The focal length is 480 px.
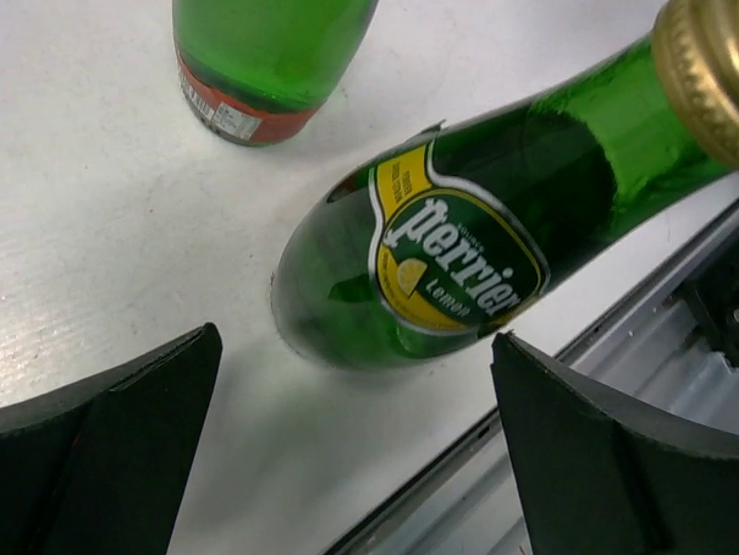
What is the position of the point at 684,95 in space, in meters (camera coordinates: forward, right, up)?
(0.065, 0.043, 0.025)

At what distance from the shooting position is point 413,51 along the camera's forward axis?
0.276 metres

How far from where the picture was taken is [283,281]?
181 mm

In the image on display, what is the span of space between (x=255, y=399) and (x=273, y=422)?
1.2cm

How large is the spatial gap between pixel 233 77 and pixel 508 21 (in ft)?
0.748

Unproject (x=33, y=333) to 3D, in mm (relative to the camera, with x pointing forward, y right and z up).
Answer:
(171, -121, -20)

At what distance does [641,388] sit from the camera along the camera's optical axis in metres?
0.293

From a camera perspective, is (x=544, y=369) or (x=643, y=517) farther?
(x=544, y=369)

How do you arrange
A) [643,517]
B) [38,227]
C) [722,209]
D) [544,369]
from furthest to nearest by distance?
1. [722,209]
2. [38,227]
3. [544,369]
4. [643,517]

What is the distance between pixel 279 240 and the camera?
217mm

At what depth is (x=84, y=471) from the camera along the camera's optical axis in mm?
81

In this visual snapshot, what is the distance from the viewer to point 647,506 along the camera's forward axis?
6.4 centimetres

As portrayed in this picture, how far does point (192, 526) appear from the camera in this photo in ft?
0.579

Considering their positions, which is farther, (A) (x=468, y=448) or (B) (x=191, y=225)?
(A) (x=468, y=448)

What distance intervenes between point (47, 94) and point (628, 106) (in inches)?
8.31

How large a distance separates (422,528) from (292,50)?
7.95 inches

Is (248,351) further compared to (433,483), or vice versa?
(433,483)

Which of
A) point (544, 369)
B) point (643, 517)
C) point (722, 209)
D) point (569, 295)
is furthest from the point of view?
point (722, 209)

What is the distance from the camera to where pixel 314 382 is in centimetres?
20.8

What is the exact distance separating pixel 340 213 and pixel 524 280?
0.188 feet

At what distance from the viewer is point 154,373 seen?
0.106 m

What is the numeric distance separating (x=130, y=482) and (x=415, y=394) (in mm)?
149

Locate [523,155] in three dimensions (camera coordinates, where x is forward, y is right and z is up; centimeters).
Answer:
(9.3, 3.0, 2.4)
